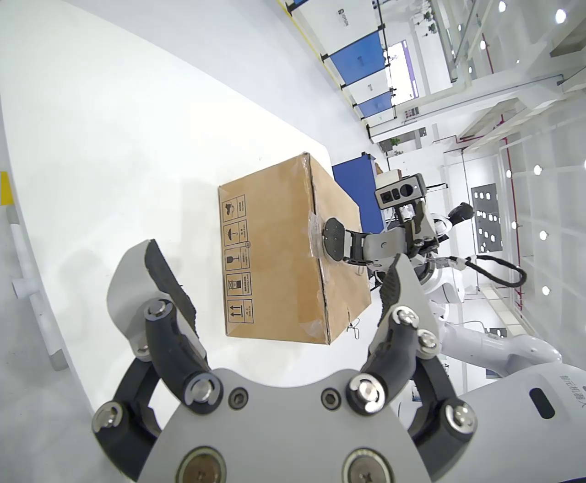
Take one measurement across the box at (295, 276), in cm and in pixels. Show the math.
Actual size ≈ 24.1 cm
Edges: (290, 158), (299, 342)
Size in the image = √((299 − 290)² + (342 − 158)²) = 184 px
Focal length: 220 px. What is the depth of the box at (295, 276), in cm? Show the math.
Distance from the camera = focal length × actual size / size in the image = 220 × 24.1 / 184 = 28.8 cm
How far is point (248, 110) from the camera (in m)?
0.463
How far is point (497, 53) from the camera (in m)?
4.401
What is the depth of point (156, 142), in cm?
27.0
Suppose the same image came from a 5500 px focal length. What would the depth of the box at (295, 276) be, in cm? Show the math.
Distance from the camera = focal length × actual size / size in the image = 5500 × 24.1 / 184 = 720.4 cm
